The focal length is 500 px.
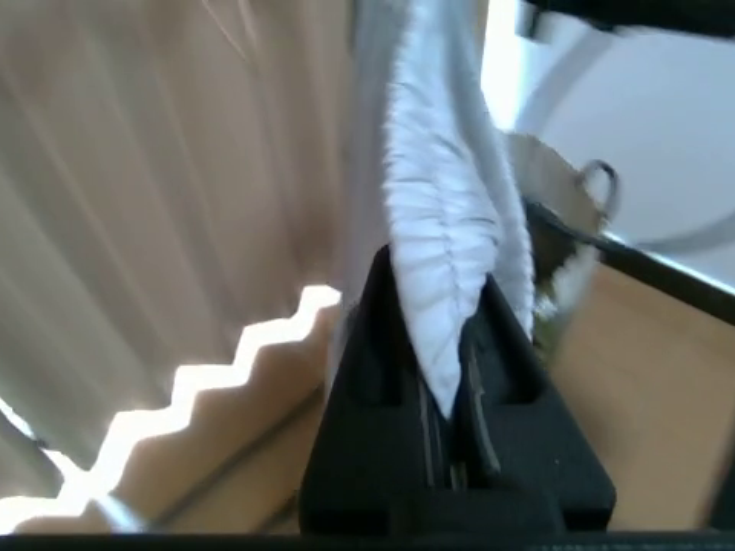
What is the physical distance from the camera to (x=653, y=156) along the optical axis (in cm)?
123.0

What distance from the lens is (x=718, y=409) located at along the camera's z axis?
3.630 ft

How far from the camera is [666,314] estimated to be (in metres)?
1.30

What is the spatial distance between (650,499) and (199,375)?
0.99 m

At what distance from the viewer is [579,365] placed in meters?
1.19

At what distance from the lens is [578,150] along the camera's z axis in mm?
1371

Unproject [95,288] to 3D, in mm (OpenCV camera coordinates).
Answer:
(-465, 21, 864)

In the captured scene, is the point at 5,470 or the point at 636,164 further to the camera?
the point at 636,164

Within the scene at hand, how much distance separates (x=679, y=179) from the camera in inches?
47.74

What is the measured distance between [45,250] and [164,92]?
307 millimetres

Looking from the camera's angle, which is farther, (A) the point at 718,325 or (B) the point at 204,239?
(A) the point at 718,325

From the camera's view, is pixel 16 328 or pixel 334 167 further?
pixel 334 167

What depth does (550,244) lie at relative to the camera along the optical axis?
1137mm

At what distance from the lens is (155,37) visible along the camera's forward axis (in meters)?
0.76

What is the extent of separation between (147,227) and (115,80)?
0.807ft

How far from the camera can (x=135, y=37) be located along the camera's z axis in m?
0.74

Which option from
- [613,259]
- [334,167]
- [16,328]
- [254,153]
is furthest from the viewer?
[613,259]

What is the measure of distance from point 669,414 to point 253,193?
1039 millimetres

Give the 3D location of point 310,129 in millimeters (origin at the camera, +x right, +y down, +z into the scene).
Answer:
(-121, -307, 1041)

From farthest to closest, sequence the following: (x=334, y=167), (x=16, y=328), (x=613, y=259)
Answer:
(x=613, y=259) > (x=334, y=167) > (x=16, y=328)

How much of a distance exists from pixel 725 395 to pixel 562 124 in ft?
2.62

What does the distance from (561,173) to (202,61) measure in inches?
29.34

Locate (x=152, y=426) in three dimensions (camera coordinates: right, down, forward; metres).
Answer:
(-0.469, 0.327, 1.095)
